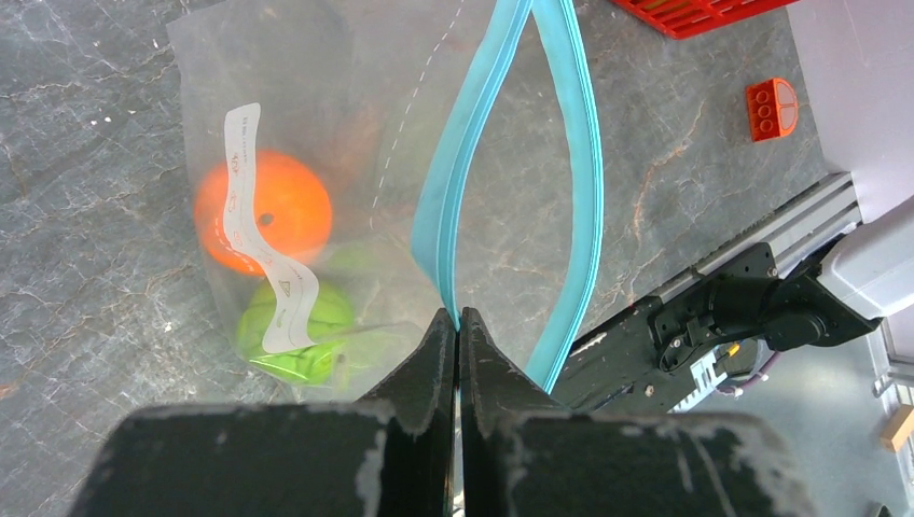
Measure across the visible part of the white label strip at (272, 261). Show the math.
True size ≈ 16.2 cm
Edge pixels: (225, 118), (301, 347)
Apparent size = √((301 − 225)² + (347 − 118)²) = 241 px
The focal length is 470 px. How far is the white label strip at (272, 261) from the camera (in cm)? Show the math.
Depth = focal length × true size / apparent size = 470 × 16.2 / 241 = 31.6 cm
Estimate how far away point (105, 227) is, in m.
0.280
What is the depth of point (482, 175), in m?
0.388
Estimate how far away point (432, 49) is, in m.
0.376
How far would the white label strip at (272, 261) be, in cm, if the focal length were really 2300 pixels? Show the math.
Depth = focal length × true size / apparent size = 2300 × 16.2 / 241 = 154.6 cm
